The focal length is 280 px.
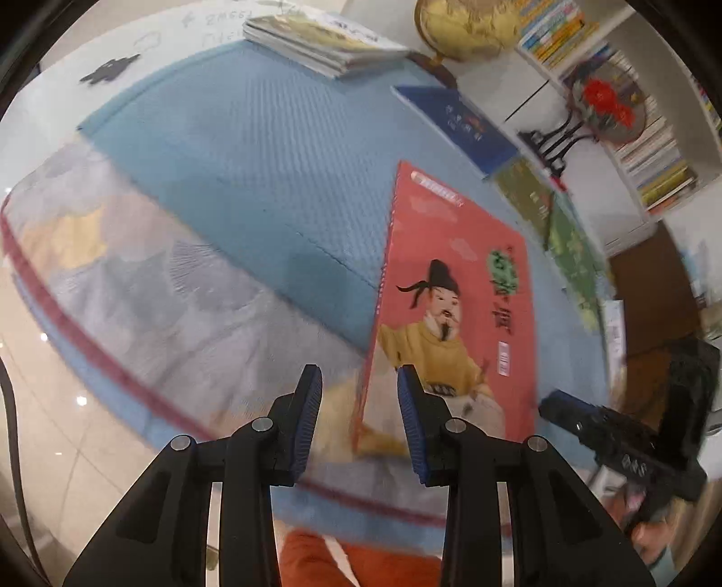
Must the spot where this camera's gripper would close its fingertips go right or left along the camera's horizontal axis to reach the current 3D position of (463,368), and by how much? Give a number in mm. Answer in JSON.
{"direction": "right", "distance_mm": 74}

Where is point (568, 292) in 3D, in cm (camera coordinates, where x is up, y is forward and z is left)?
(1.2, 29.7, -28.4)

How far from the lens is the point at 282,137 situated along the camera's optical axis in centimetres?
18.2

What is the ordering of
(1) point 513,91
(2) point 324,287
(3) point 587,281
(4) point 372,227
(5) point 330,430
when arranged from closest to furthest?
(5) point 330,430 → (2) point 324,287 → (4) point 372,227 → (3) point 587,281 → (1) point 513,91

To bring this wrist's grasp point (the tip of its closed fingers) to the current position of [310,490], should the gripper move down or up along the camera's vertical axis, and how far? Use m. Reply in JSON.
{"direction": "down", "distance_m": 0.064}

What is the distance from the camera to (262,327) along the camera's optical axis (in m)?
0.138

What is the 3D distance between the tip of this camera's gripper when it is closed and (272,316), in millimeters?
53

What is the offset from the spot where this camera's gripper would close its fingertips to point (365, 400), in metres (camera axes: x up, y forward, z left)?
(-0.020, 0.017, -0.004)

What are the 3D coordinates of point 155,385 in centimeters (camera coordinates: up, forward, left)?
(-4.1, 10.4, 9.8)

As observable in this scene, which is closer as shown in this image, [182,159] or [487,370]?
[182,159]

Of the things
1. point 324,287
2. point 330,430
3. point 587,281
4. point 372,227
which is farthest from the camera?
point 587,281

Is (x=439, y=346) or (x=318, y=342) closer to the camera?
(x=318, y=342)

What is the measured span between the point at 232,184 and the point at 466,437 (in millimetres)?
182

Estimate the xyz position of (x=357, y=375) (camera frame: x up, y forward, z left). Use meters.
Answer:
(-0.041, 0.151, 0.001)

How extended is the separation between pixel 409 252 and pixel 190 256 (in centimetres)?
14.3

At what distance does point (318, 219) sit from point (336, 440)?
5.20 inches

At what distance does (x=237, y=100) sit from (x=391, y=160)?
14.9 centimetres

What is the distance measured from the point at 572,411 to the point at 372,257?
0.728 feet

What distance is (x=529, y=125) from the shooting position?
468 mm

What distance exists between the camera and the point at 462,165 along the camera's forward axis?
27.1cm

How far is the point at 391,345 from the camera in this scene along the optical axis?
164 millimetres

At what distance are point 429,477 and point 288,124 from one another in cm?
24.1

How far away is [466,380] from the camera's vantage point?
7.03 inches

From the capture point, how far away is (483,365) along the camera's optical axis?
0.190 meters

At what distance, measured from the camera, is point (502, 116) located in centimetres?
48.5

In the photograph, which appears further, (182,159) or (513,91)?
(513,91)

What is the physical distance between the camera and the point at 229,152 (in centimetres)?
16.0
